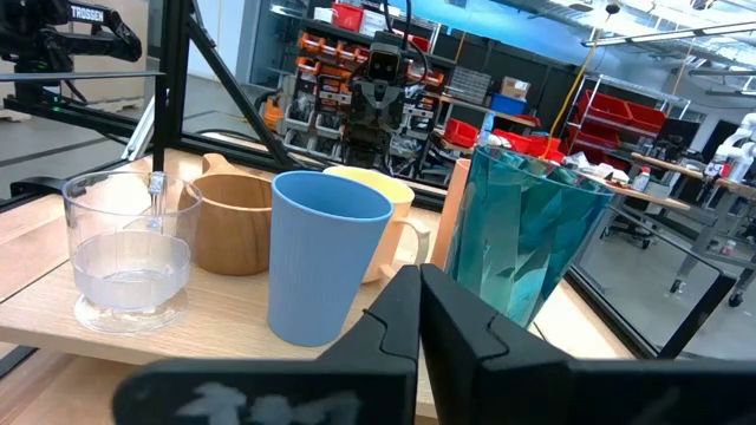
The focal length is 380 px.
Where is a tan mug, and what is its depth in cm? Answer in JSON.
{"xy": [232, 241], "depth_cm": 30.3}
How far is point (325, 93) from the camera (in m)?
2.21
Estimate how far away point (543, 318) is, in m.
0.48
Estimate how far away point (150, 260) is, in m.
0.23
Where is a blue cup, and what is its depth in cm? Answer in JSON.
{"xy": [326, 259], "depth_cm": 23.2}
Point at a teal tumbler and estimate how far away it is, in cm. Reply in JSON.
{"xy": [532, 207], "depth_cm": 21.7}
